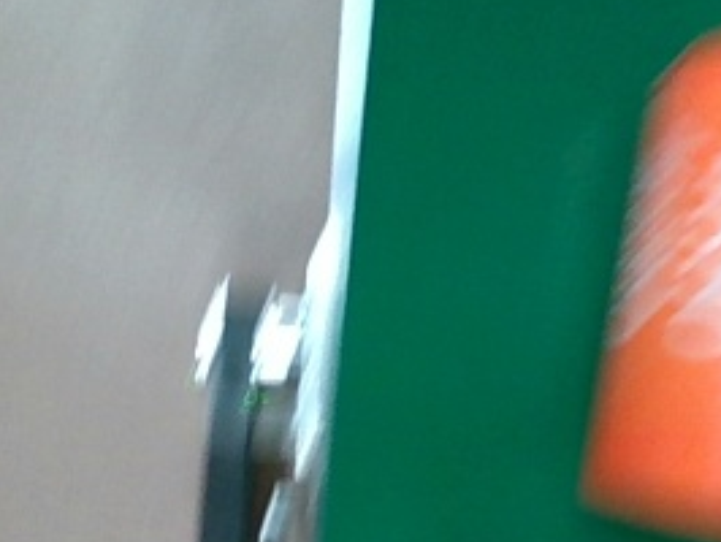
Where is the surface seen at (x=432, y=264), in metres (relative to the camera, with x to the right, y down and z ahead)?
(0.014, -0.001, 0.212)

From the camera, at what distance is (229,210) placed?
27.8cm

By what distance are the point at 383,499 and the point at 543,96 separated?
8.6 cm

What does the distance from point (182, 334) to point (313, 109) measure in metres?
0.07

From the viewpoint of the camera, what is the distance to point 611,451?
0.21 m

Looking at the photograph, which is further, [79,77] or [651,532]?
[79,77]

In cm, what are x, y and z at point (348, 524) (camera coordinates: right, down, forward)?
(-0.2, 5.1, 20.7)

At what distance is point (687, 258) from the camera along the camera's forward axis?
0.20m

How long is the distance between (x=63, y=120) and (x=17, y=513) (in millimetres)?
103

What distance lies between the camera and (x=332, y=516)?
0.21m

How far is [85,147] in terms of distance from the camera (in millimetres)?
277

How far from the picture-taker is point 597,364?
213 mm

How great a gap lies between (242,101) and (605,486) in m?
0.14

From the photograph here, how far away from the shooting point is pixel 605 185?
0.703ft

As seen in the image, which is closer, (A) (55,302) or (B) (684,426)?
(B) (684,426)

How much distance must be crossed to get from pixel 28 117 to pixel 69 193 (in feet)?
0.07

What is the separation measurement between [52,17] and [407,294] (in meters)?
0.13

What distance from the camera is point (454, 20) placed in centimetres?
21.4

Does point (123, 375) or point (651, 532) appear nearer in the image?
point (651, 532)

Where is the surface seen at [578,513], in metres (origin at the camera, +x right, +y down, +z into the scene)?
(0.045, 0.050, 0.211)

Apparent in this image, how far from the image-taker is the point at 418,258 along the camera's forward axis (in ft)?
0.69
